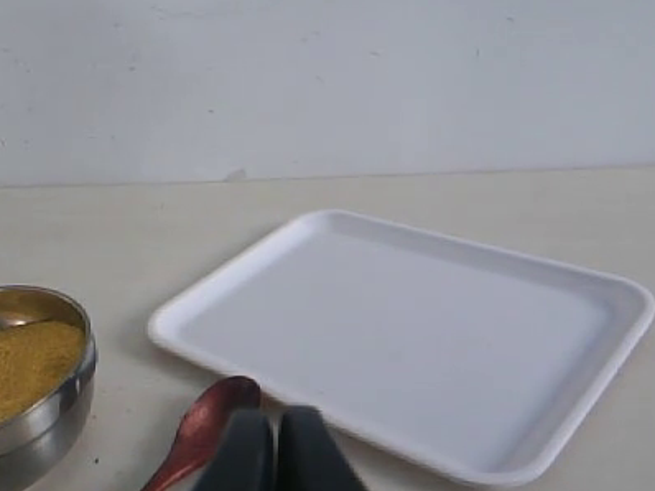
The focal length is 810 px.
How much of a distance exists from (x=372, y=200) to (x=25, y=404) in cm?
34.8

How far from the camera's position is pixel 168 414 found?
1.442ft

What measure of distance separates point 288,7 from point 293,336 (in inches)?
10.95

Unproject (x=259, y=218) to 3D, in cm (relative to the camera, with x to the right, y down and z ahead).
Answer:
(-5.5, -2.2, 64.6)

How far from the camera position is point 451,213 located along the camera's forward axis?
0.617 m

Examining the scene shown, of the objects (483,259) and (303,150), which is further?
(303,150)

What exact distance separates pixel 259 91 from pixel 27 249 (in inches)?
8.96

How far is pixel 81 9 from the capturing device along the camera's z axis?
0.658 metres

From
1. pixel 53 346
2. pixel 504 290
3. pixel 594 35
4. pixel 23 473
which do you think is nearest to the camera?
pixel 23 473

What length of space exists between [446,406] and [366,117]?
12.19 inches

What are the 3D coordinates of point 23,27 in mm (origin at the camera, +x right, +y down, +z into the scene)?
(-256, -184, 674)

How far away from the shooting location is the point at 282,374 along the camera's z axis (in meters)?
0.458

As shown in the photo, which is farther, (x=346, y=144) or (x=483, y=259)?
(x=346, y=144)

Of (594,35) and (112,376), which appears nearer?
(112,376)

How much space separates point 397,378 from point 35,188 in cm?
45.7

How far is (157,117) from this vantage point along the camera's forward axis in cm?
69.8

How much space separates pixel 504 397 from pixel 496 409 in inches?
0.40

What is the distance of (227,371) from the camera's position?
458mm

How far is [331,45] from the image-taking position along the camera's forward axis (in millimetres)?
642

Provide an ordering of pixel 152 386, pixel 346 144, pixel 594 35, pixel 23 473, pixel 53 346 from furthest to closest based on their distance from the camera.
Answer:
pixel 346 144, pixel 594 35, pixel 152 386, pixel 53 346, pixel 23 473

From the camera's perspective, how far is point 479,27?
61.6cm

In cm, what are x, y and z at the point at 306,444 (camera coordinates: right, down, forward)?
(-0.3, 2.5, 10.2)

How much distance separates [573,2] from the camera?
597 millimetres
